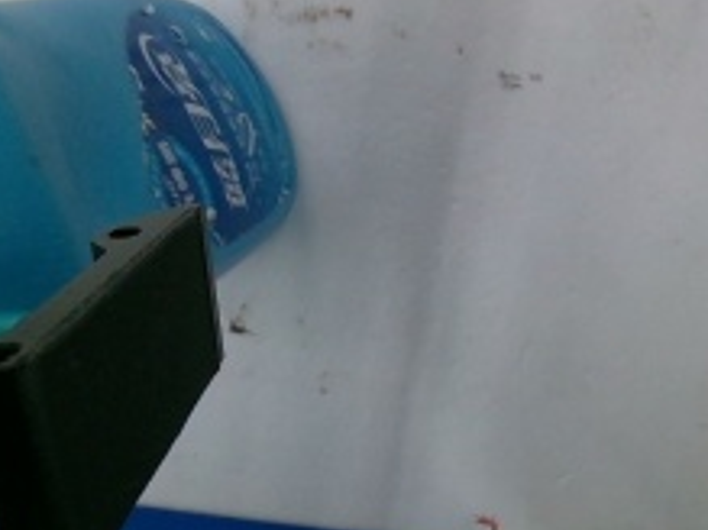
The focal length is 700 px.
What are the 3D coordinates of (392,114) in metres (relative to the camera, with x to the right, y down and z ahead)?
(0.015, -0.056, 0.262)

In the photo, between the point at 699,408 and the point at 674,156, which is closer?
the point at 674,156

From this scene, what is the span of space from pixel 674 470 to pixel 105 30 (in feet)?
0.875

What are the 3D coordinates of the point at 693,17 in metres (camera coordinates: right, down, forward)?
(0.124, -0.091, 0.237)

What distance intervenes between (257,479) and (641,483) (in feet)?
0.536

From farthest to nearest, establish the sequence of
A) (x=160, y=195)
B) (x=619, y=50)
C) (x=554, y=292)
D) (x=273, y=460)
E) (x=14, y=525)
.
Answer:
(x=273, y=460) → (x=554, y=292) → (x=619, y=50) → (x=160, y=195) → (x=14, y=525)

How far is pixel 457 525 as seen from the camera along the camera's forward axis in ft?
1.005

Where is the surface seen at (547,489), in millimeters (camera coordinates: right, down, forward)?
(83, 96, 296)

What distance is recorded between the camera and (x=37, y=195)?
4.59 inches

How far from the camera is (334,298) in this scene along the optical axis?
11.21 inches

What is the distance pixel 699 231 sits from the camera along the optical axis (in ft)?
0.845

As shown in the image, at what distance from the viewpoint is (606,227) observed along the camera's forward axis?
0.262 meters

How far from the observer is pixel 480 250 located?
10.69 inches

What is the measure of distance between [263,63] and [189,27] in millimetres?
43

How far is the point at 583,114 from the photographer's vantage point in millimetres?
252

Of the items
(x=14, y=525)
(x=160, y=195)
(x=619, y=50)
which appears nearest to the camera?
(x=14, y=525)

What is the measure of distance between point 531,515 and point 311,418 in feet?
0.339

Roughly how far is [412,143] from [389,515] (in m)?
0.160

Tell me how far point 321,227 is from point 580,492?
0.516ft

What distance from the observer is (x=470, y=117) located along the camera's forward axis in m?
0.258

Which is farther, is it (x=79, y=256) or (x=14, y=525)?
(x=79, y=256)

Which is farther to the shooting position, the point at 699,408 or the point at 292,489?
the point at 292,489

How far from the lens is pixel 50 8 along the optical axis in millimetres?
162
